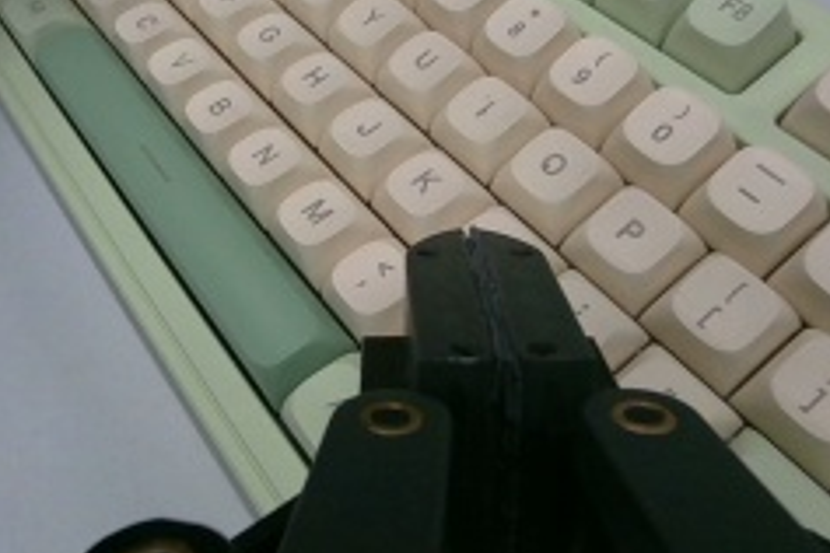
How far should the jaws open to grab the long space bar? roughly 17 millimetres
